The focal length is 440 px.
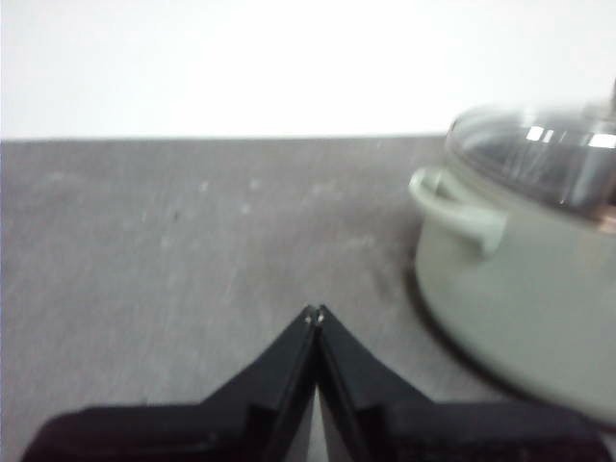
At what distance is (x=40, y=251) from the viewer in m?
0.41

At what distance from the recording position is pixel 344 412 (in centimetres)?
8.3

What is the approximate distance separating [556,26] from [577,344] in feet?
2.35

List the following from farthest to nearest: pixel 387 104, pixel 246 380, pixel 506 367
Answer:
pixel 387 104, pixel 506 367, pixel 246 380

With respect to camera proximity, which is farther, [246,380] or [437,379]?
[437,379]

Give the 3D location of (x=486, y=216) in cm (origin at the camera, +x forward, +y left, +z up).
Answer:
(25.4, -9.9, 0.9)

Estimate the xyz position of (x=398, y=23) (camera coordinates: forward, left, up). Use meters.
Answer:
(0.710, -0.135, 0.337)

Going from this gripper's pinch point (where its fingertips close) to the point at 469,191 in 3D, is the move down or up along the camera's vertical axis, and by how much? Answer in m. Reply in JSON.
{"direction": "up", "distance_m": 0.053}

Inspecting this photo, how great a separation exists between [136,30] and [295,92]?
0.25m

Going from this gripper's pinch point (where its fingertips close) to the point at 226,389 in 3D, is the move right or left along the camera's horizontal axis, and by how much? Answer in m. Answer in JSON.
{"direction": "left", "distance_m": 0.017}

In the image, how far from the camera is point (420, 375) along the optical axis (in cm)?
30.8

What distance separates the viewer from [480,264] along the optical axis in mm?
272

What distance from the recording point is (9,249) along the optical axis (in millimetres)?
414

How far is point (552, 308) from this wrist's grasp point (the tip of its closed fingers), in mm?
175

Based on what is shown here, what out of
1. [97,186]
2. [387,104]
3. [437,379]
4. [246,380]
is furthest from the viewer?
[387,104]

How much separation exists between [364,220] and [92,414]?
458 mm

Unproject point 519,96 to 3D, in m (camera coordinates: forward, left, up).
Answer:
(0.814, -0.378, 0.250)

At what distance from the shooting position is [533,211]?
23.9cm

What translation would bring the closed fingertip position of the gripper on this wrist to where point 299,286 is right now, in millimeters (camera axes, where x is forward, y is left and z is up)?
(255, 14, -22)

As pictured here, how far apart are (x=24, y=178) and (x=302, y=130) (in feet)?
1.38

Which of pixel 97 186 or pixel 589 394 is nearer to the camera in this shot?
pixel 589 394

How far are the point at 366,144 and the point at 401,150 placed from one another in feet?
0.20

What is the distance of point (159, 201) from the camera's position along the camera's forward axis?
1.707 feet

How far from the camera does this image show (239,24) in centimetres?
66.8

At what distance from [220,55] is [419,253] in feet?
1.63

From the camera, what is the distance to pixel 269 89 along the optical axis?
72.5cm

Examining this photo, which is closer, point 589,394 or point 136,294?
point 589,394
